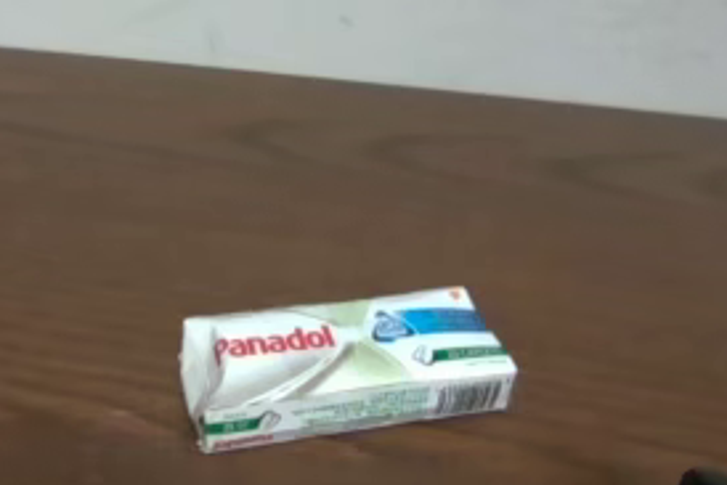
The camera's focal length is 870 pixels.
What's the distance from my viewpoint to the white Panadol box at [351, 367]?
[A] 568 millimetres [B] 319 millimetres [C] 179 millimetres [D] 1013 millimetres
[B]

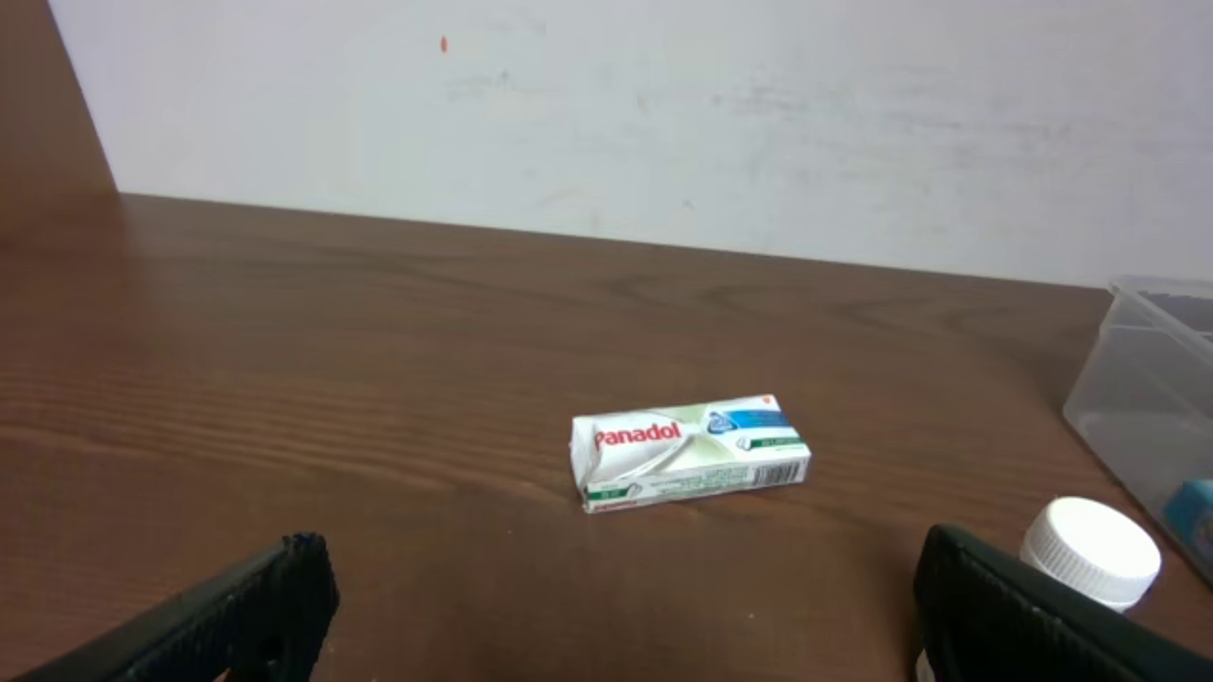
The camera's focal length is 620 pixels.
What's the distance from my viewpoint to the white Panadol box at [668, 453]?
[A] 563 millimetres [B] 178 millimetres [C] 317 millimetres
[C]

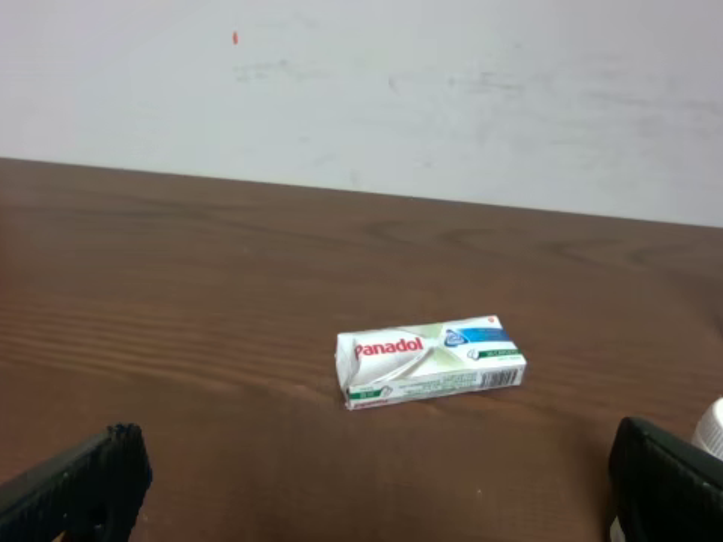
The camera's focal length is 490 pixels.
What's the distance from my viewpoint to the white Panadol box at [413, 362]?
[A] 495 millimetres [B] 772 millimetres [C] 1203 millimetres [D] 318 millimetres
[D]

